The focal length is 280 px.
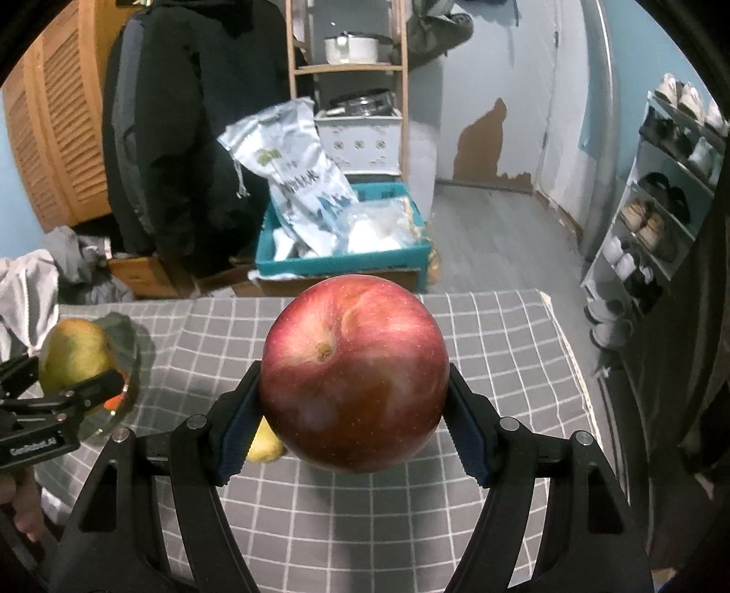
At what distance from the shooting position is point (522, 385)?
303 mm

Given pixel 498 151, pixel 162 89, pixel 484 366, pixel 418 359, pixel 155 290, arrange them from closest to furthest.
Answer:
pixel 418 359
pixel 484 366
pixel 162 89
pixel 155 290
pixel 498 151

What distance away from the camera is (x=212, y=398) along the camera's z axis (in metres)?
0.316

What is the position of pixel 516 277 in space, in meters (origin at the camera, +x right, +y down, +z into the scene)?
(0.644, -0.071, 0.977)

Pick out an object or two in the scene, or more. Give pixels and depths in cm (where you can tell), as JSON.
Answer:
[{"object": "dark coat", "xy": [183, 114], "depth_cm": 42.1}, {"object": "shoe rack", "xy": [662, 183]}, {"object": "walls", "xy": [497, 69]}, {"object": "white pot", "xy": [351, 48]}, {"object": "floor", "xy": [493, 237], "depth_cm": 115.6}]

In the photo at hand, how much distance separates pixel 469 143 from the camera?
4.344 feet

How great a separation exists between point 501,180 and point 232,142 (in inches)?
62.53

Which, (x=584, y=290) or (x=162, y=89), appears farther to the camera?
(x=584, y=290)

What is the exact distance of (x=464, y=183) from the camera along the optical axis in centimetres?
150.5

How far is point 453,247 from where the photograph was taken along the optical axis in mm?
1115

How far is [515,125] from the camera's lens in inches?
46.81

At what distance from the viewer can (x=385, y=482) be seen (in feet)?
0.832

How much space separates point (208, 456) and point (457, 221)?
1365mm

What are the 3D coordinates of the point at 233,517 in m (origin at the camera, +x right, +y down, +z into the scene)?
(-0.129, 0.241, 0.213)

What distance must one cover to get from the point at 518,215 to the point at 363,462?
1.584 m

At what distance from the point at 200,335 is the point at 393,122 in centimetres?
62.9

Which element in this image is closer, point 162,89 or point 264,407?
point 264,407

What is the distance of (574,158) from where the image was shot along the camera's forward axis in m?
1.058
